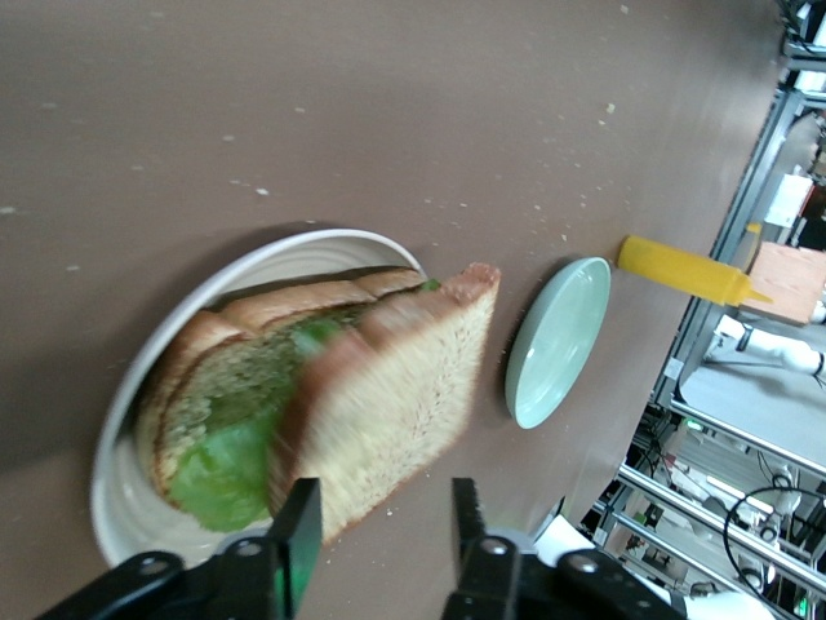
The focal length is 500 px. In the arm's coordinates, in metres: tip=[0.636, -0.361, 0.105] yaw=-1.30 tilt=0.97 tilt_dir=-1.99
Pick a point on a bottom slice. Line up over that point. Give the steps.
Bottom slice: at (213, 368)
Where the gripper would land: (255, 398)
Offset right in the picture ≈ -0.009 m
Offset up in the picture ≈ 0.018 m
Picture right, in the arm's axes = (cos(yaw), sin(yaw)) = (cos(-1.30), sin(-1.30)) = (0.267, -0.964)
Picture up, in the arm's axes = (-sin(yaw), cos(yaw)) = (0.964, 0.267)
Move = offset right × picture right + offset up × picture up = -0.009 × (0.267, -0.964) + 0.018 × (0.964, 0.267) = (0.015, 0.013) m
Goal = tip + move = (0.636, -0.361) + (0.015, 0.013) = (0.651, -0.348) m
Length of the move = √(0.015² + 0.013²) = 0.01985 m
Lined up already (within 0.02 m)? 0.01985 < 0.02, so yes
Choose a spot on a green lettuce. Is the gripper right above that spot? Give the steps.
Green lettuce: at (221, 465)
Where the gripper would land: (255, 398)
Offset right in the picture ≈ -0.022 m
Offset up in the picture ≈ -0.023 m
Picture right, in the arm's axes = (cos(yaw), sin(yaw)) = (cos(-1.30), sin(-1.30)) = (0.267, -0.964)
Picture up, in the arm's axes = (-sin(yaw), cos(yaw)) = (0.964, 0.267)
Move = offset right × picture right + offset up × picture up = -0.022 × (0.267, -0.964) + (-0.023) × (0.964, 0.267) = (-0.028, 0.015) m
Goal = tip + move = (0.636, -0.361) + (-0.028, 0.015) = (0.608, -0.346) m
Length of the move = √((-0.028)² + 0.015²) = 0.032 m
Lined up (within 0.02 m)? 0.032 ≥ 0.02, so no
